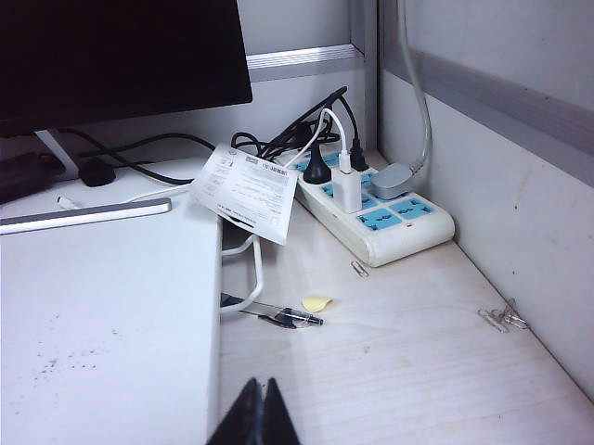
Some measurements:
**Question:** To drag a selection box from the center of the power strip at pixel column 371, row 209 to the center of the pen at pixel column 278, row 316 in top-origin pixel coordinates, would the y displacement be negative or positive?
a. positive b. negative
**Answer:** a. positive

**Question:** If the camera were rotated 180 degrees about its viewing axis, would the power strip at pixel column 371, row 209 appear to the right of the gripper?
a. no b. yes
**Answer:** a. no

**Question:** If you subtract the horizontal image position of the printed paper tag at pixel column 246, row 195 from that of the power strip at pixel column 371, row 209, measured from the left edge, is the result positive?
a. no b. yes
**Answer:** b. yes

